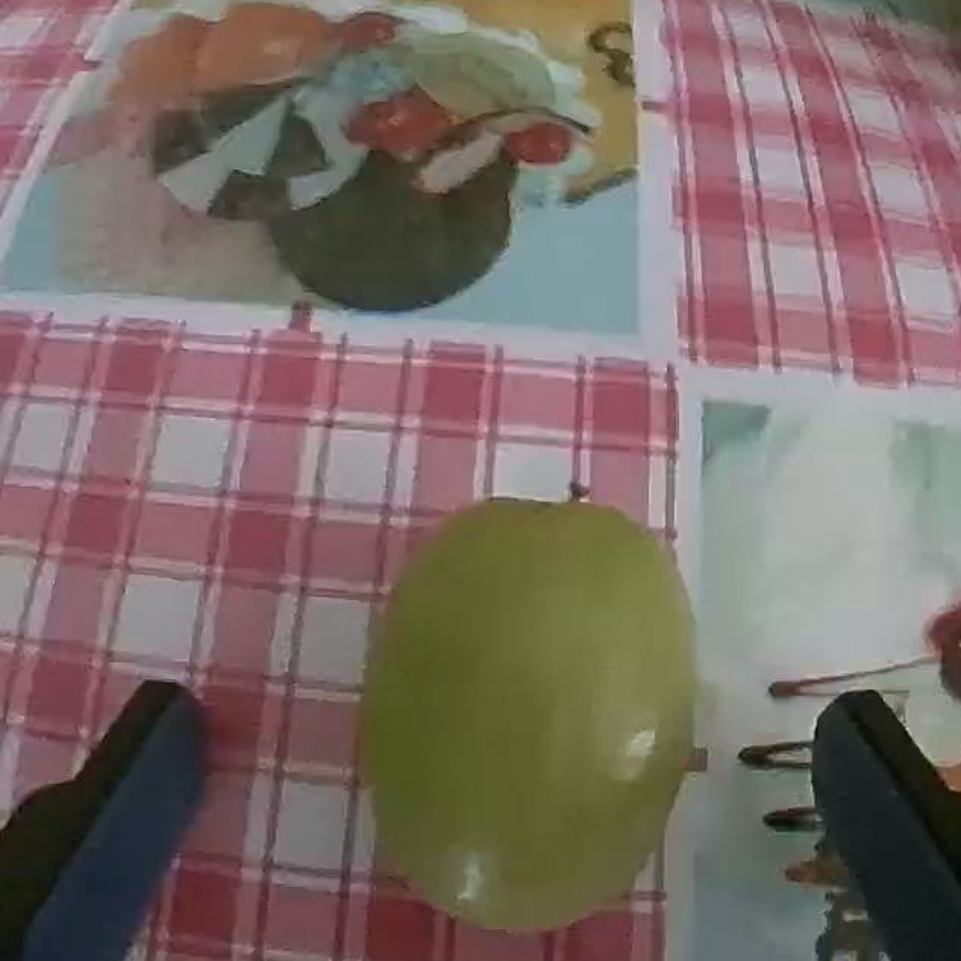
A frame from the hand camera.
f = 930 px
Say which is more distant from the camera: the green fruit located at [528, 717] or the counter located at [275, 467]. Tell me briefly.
Farther: the counter
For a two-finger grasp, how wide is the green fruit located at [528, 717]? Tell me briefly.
4 centimetres wide.
